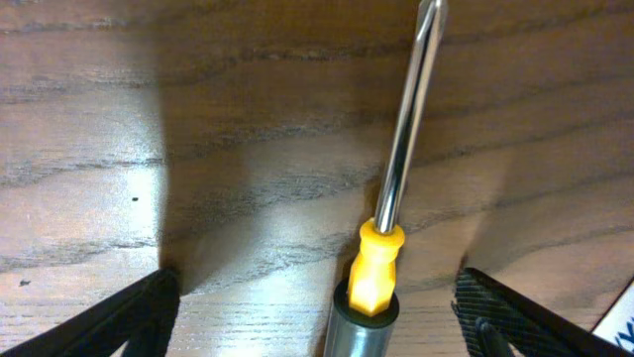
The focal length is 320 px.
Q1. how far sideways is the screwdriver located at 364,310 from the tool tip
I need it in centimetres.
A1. Something like 1.3 centimetres right.

